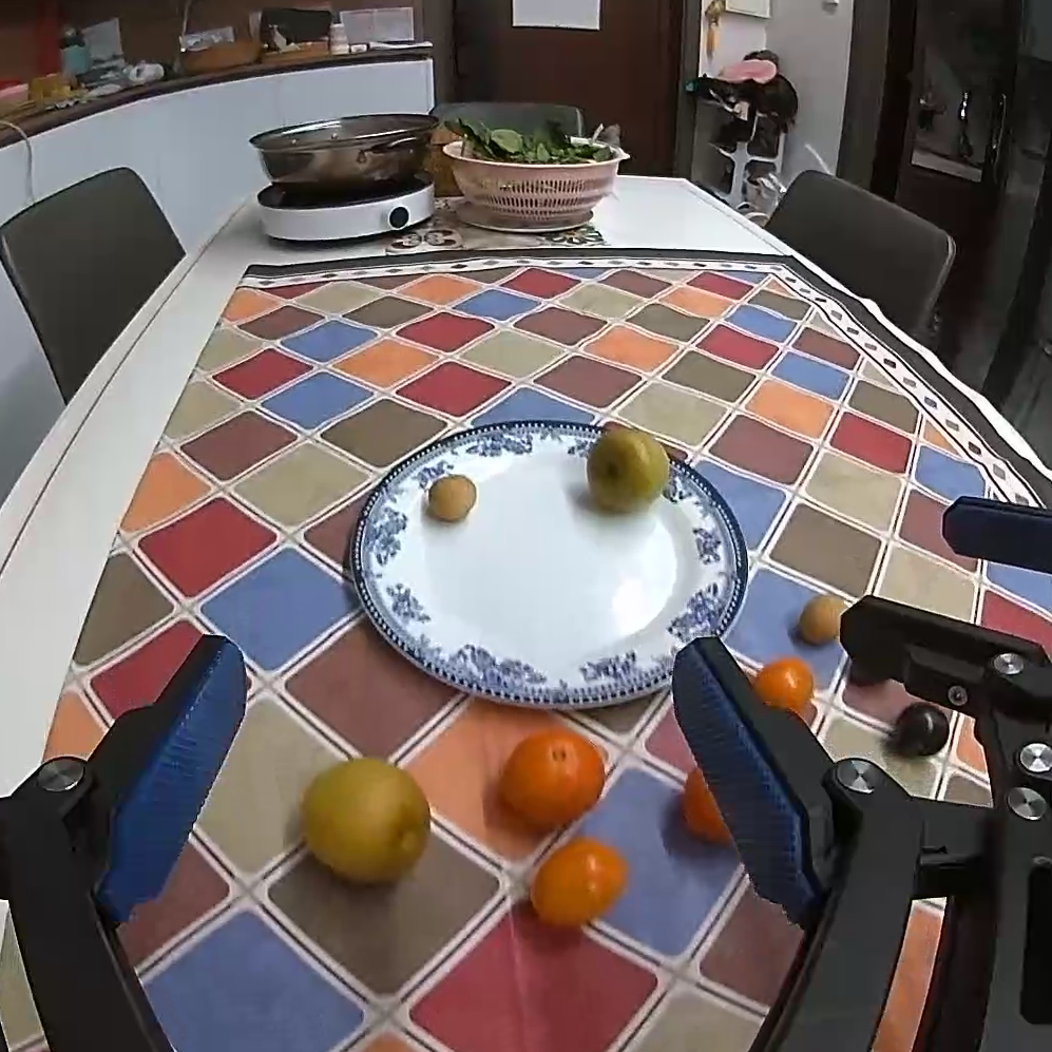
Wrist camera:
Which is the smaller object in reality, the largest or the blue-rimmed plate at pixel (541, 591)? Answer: the largest
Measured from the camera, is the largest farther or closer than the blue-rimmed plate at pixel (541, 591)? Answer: closer
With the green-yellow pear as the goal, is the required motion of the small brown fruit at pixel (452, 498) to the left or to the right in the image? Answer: right
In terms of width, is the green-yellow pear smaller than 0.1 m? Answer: yes
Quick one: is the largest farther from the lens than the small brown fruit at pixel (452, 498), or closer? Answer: closer
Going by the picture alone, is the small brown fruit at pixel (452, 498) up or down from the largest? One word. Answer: up
